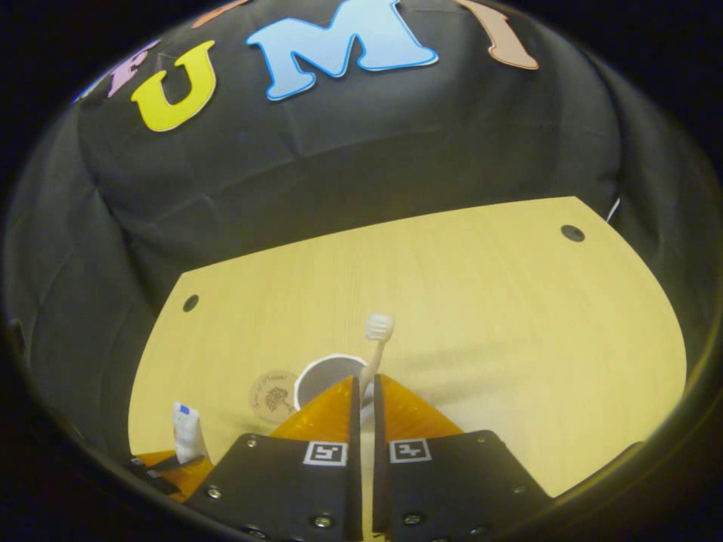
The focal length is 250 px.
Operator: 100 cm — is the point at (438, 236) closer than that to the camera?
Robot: yes
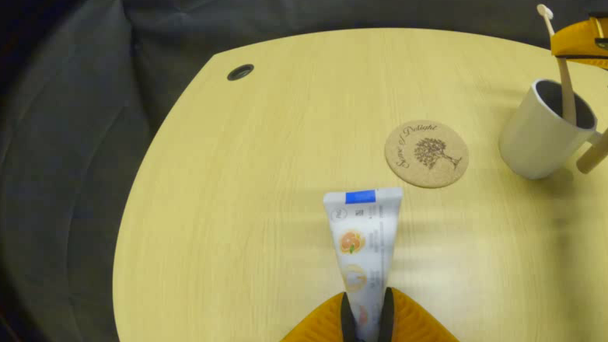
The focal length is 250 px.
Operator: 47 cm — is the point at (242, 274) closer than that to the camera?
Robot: yes
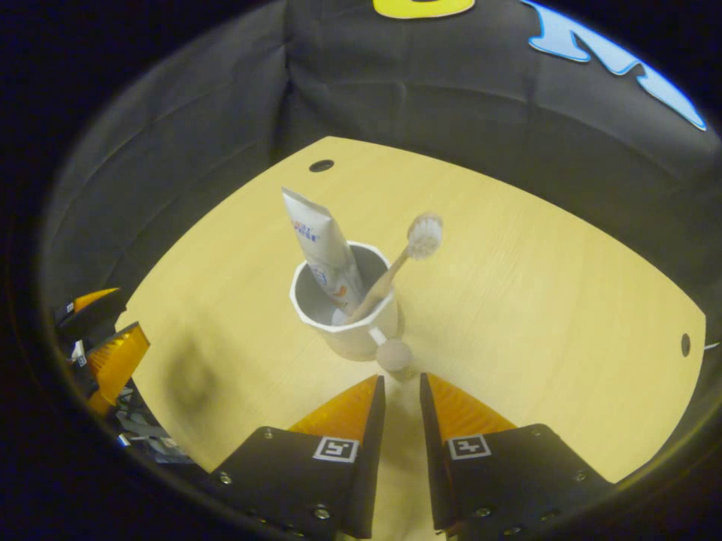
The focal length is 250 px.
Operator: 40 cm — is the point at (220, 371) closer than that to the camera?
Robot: yes
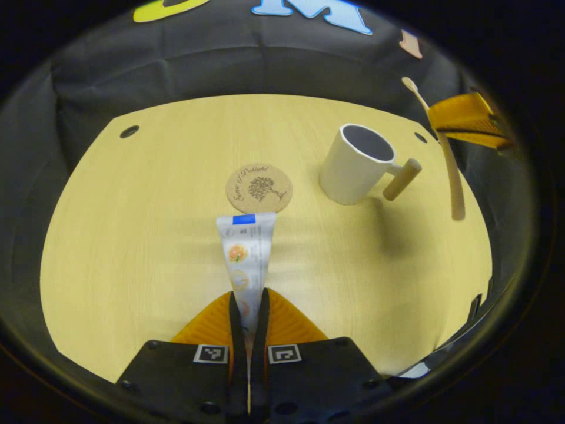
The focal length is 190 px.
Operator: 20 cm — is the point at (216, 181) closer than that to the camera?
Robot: no
